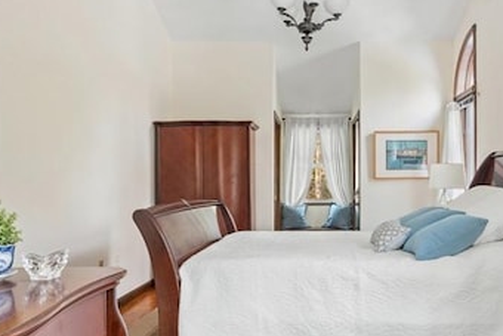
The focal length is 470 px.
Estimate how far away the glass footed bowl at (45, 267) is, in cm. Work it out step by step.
Edges: (22, 264), (69, 259)
Actual span ≈ 13.0 cm
Apparent span = √((69 - 22)² + (264 - 259)²) = 47 px
Distance = focal length · actual span / apparent span = 470 · 13.0 / 47 = 130.0 cm
